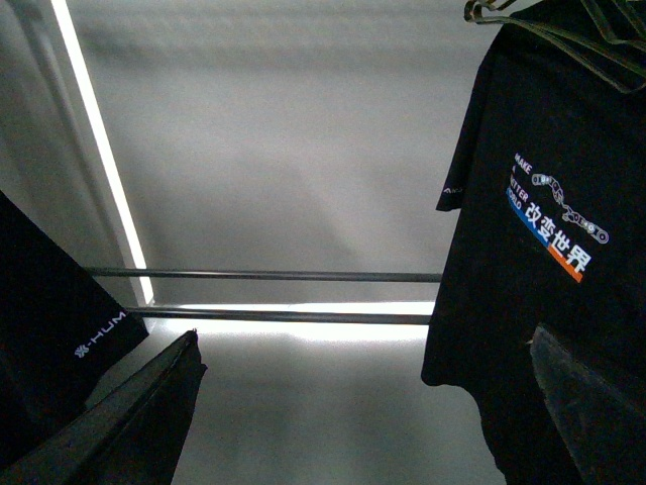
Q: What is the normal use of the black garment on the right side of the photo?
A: It is normally worn as clothing on the upper body.
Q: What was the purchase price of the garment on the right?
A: The photo cannot show this.
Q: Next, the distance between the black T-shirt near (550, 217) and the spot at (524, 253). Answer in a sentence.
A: The segment joining the black T-shirt near (550, 217) and the spot at (524, 253) has a length of 8.7 cm.
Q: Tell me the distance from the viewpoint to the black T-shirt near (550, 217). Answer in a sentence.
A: Measured from the camera, the black T-shirt near (550, 217) is 54.8 cm away.
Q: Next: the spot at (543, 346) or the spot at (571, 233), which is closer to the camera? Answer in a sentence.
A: Comparing the spot at (543, 346) with the spot at (571, 233), the nearer to the camera is the spot at (543, 346).
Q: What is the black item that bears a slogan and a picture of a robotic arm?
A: A T-shirt.
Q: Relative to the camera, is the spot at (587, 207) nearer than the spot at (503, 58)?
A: Yes
